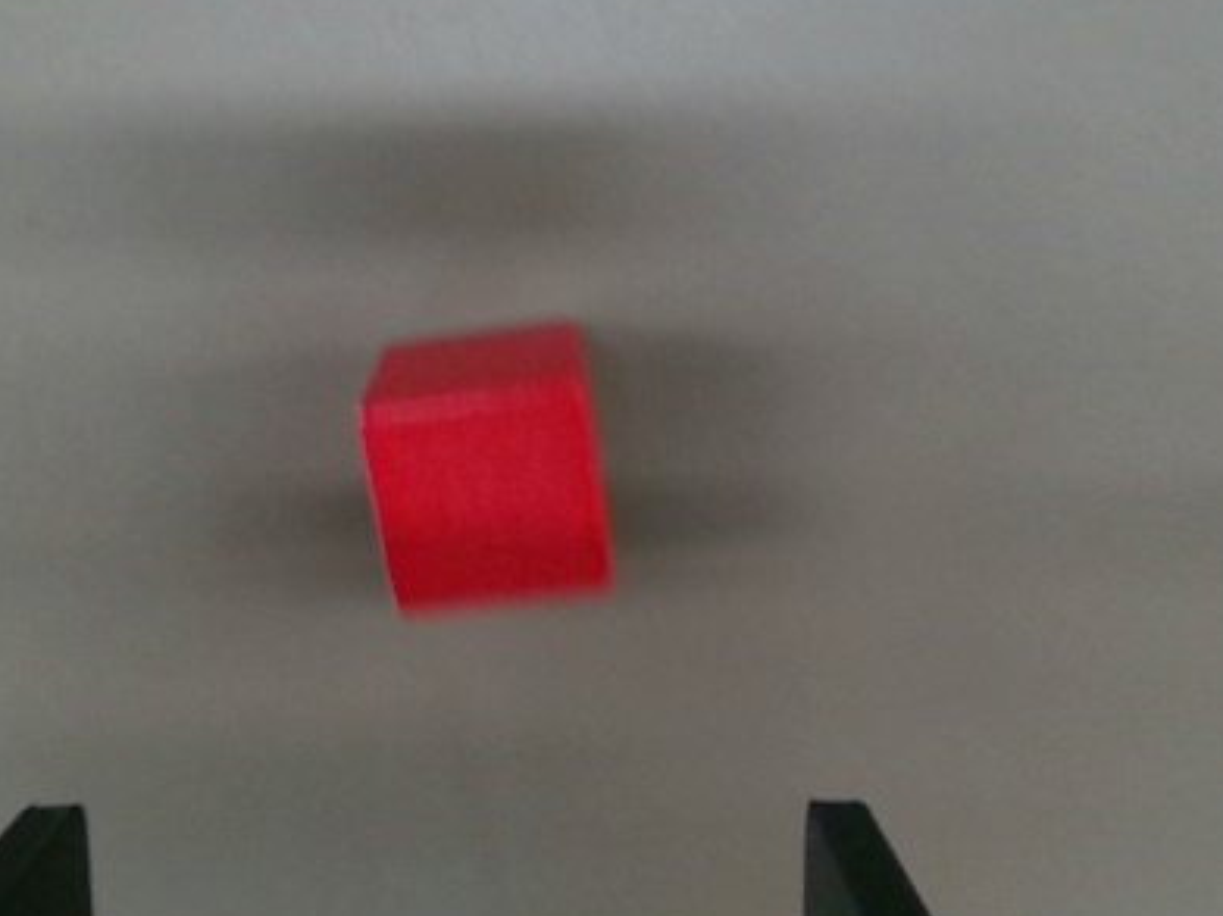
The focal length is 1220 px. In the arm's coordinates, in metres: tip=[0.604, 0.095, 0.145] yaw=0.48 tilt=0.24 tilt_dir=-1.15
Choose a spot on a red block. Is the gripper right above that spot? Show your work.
Red block: at (477, 420)
Going straight down, the gripper lands at: (482, 521)
Gap right in the picture ≈ 0.000 m
Gap up in the picture ≈ 0.022 m
Picture right, in the arm's axes = (cos(yaw), sin(yaw)) = (cos(0.48), sin(0.48)) = (0.887, 0.462)
Picture up, in the arm's axes = (-sin(yaw), cos(yaw)) = (-0.462, 0.887)
Move = gap right * picture right + gap up * picture up = 0.000 * (0.887, 0.462) + 0.022 * (-0.462, 0.887) = (-0.010, 0.020) m
Goal = tip + move = (0.604, 0.095) + (-0.010, 0.020) = (0.594, 0.115) m
Distance to move = sqrt((-0.010)^2 + 0.020^2) = 0.022 m
Lined up (within 0.02 m)? 0.022 >= 0.02, so no
